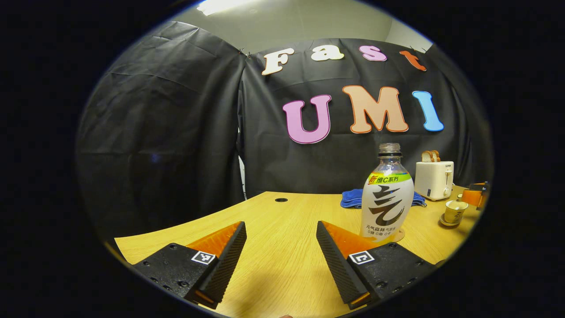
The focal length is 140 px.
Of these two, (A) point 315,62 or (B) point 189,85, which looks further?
(A) point 315,62

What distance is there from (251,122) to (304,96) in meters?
0.39

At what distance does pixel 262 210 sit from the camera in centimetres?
48.2

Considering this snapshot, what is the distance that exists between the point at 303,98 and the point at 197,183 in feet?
2.71

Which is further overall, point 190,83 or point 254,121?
point 254,121

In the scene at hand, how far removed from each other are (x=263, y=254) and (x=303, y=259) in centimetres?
7.7

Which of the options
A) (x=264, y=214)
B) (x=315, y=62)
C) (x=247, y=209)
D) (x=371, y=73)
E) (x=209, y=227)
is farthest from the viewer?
(x=315, y=62)

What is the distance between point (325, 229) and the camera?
12.3 centimetres

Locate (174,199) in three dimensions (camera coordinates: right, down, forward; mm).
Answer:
(-511, 205, 492)

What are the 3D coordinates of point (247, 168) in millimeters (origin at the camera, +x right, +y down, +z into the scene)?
(-219, 54, 841)

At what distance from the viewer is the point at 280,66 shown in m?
0.86

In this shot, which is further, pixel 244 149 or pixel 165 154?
pixel 244 149

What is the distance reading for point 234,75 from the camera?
2.772ft

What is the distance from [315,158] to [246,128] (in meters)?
0.47

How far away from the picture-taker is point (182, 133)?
1.790 ft

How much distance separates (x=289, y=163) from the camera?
846mm

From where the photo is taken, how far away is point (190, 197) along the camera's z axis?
0.57 m

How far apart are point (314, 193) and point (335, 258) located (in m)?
0.74

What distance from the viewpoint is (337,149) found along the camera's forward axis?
0.74 m

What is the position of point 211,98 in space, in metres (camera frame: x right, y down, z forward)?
(-0.430, -0.425, 0.689)

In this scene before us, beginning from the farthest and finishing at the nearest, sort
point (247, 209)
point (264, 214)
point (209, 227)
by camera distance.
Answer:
point (247, 209), point (264, 214), point (209, 227)

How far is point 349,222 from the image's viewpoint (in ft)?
1.09

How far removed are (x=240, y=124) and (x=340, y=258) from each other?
937 millimetres
